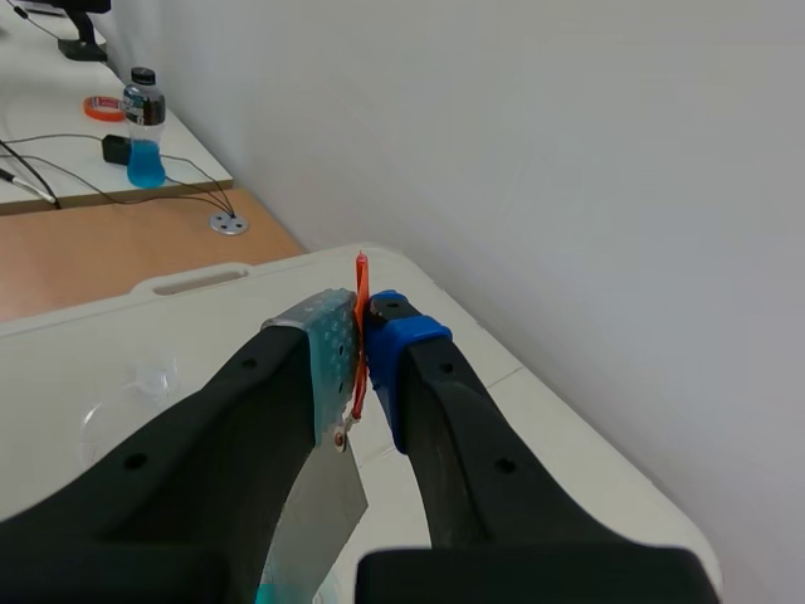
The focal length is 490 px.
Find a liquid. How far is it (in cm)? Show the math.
Location: (146, 170)
Opposite edges: (146, 140), (146, 188)
Apparent size = 188 − 140 = 48 px
Actual size ≈ 9.4 cm
Depth = focal length × actual size ÷ apparent size = 490 × 9.4 ÷ 48 = 96.0 cm
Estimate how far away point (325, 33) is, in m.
0.79
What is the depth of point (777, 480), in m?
0.50
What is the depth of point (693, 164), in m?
0.48
